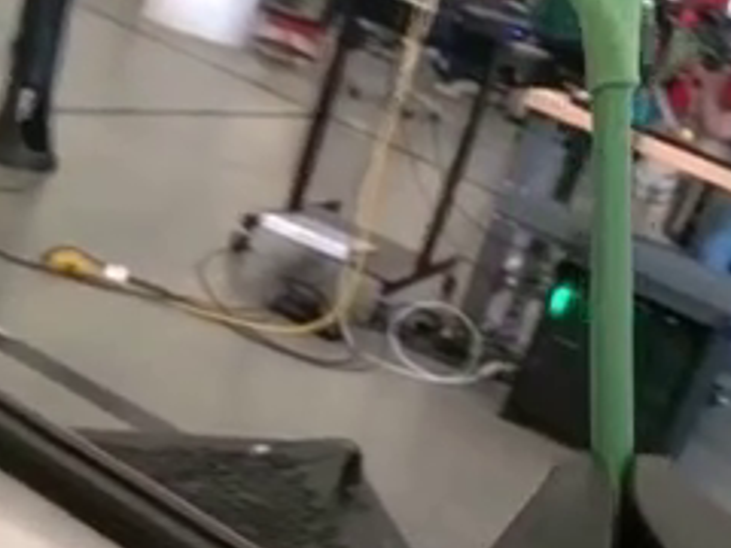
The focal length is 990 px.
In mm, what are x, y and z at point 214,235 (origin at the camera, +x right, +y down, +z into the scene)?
(-464, -116, 3290)

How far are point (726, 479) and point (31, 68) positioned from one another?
2.488 meters

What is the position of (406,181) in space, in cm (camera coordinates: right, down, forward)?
(15.4, -31.1, 339.4)

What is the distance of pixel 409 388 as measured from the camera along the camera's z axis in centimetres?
268.2

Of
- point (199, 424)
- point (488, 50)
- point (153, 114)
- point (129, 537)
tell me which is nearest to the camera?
point (129, 537)

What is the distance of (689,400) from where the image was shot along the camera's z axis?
2.509 m

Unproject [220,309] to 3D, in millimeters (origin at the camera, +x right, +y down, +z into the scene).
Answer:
(-380, 100, 2791)

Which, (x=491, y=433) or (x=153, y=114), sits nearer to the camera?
(x=491, y=433)

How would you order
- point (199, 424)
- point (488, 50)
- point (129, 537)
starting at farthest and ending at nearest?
point (488, 50) > point (199, 424) > point (129, 537)

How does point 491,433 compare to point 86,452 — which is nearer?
point 86,452

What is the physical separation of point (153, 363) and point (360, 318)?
732 millimetres

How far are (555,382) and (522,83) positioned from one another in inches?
36.88

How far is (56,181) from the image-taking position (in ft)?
10.804

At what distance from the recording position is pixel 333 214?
11.129 ft

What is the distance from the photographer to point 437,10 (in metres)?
2.809

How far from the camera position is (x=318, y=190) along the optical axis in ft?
11.306

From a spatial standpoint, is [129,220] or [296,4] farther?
[296,4]

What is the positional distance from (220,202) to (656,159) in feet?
5.210

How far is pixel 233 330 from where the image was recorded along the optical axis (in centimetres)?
270.5

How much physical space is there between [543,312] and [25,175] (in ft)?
5.538

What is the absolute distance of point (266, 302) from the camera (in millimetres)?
2897

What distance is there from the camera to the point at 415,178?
11.090 feet

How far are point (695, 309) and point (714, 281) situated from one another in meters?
0.284
